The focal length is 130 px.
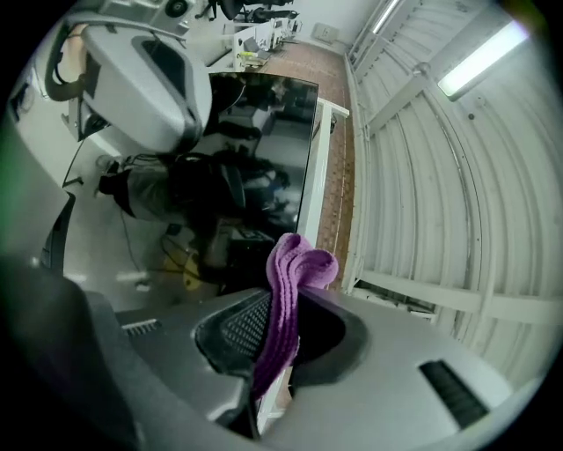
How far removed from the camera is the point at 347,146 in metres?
1.44

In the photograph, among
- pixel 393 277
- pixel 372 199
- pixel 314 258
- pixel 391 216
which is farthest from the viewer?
pixel 372 199

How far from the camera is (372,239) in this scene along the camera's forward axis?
4.517 ft

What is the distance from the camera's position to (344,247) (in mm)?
1251

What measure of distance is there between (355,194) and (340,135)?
2.704ft

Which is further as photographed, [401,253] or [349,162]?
[349,162]

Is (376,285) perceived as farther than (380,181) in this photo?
No

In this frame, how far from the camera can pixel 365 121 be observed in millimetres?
1459

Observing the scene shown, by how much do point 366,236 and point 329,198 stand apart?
1.736ft

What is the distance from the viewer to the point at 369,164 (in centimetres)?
134.4

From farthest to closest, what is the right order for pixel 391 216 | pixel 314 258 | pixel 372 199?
pixel 372 199, pixel 391 216, pixel 314 258

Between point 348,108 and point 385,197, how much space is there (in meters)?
1.60

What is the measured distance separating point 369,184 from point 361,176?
5.36 inches

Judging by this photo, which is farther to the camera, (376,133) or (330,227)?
(376,133)

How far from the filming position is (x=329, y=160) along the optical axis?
4.397 feet

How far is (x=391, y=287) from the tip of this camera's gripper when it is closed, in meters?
1.17

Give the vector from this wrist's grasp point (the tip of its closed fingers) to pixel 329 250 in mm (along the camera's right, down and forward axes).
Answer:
(430, 203, 1106)

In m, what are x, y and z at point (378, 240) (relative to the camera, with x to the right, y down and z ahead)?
(1.032, 0.180, 1.279)

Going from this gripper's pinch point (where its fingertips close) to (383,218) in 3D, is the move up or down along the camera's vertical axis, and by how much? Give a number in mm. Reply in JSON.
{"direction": "up", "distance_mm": 106}

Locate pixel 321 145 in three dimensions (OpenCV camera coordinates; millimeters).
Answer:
(177, -377, 578)

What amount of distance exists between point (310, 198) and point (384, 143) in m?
1.76

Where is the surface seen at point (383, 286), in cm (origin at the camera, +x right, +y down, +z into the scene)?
(80.4, 51.2, 87.0)

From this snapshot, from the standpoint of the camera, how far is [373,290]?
40.24 inches

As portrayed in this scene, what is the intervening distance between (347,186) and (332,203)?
29.8 centimetres

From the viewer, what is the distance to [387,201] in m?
1.25

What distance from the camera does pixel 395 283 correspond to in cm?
78.3
